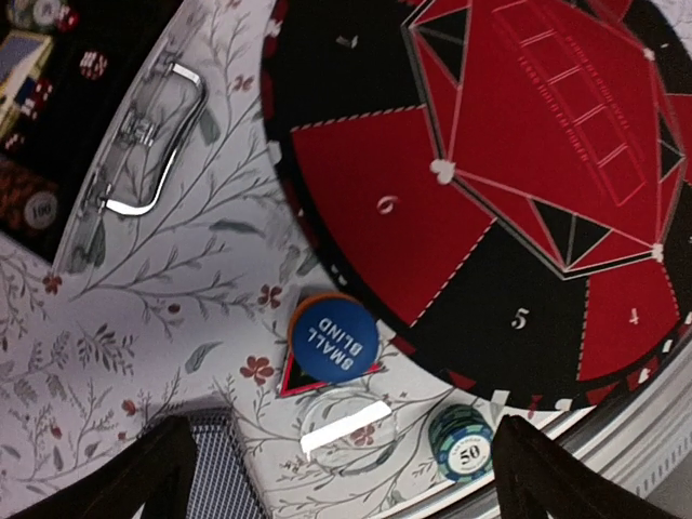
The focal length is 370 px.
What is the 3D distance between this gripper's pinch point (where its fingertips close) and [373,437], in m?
0.135

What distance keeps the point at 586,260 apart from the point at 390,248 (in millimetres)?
147

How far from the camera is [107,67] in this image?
207 millimetres

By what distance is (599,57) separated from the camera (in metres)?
0.237

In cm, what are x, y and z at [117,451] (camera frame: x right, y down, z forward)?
(-16.1, 14.0, 20.3)

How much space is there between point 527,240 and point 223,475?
0.790 ft

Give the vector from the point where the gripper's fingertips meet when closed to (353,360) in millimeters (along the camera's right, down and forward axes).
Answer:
(5, 7, 105)

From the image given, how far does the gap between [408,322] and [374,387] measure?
0.045 m

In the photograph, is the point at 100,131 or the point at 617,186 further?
the point at 617,186

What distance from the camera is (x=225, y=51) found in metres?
0.221

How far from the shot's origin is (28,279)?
20.5 cm

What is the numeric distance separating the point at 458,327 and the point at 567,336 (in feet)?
0.285

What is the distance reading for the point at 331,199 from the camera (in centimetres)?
21.8

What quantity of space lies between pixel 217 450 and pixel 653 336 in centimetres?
33.8

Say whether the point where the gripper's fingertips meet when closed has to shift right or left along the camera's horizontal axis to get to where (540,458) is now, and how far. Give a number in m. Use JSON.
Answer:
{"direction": "right", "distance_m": 0.045}

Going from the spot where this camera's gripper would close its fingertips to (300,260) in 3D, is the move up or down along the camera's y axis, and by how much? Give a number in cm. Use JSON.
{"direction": "up", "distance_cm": 4.9}

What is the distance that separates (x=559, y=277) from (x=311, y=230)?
0.170 metres

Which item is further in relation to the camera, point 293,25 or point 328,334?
point 293,25

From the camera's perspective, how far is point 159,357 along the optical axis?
0.687 ft

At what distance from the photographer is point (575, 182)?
22.9 cm

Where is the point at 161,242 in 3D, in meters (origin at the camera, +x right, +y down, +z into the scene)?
(-0.114, -0.007, 0.213)

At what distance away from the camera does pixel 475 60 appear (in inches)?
8.99

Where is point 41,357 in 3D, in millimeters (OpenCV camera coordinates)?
(-223, 76, 203)

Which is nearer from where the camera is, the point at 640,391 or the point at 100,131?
the point at 100,131

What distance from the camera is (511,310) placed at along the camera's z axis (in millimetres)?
221
